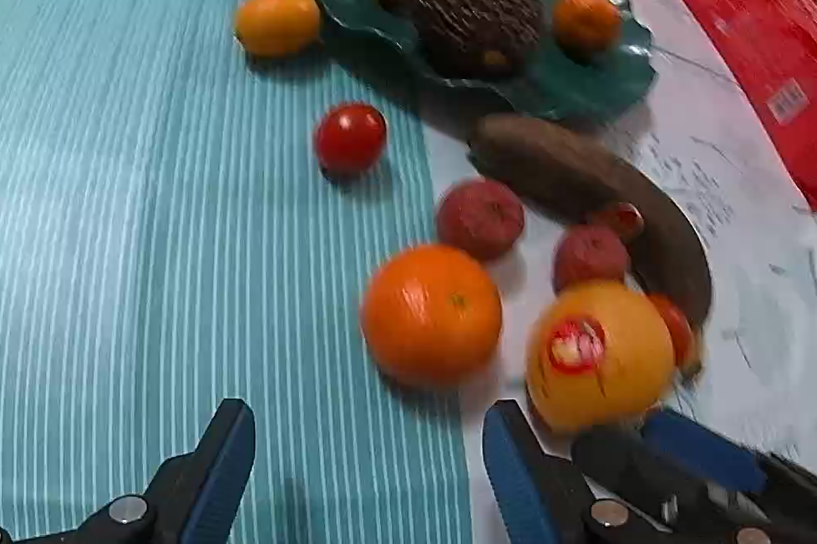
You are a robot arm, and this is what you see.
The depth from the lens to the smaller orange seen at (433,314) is 14.7 cm.
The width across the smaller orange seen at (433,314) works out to 4.4 cm.
